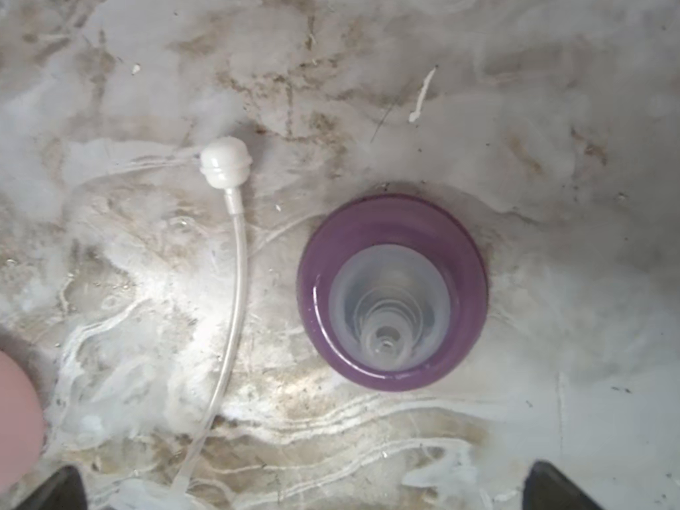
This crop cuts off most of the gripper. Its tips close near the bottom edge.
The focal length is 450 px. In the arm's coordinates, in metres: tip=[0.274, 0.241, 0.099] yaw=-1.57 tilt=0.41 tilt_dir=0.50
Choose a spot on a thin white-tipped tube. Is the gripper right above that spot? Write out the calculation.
Thin white-tipped tube: at (234, 192)
Going straight down, the gripper lands at: (347, 369)
Gap right in the picture ≈ -0.045 m
Gap up in the picture ≈ 0.058 m
Picture right, in the arm's axes = (cos(yaw), sin(yaw)) = (cos(-1.57), sin(-1.57)) = (0.001, -1.000)
Picture up, in the arm's axes = (-sin(yaw), cos(yaw)) = (1.000, 0.001)
Move = gap right * picture right + gap up * picture up = -0.045 * (0.001, -1.000) + 0.058 * (1.000, 0.001) = (0.058, 0.045) m
Goal = tip + move = (0.274, 0.241) + (0.058, 0.045) = (0.332, 0.286) m
Length of the move = sqrt(0.058^2 + 0.045^2) = 0.073 m
Lined up (within 0.02 m)? 0.073 >= 0.02, so no
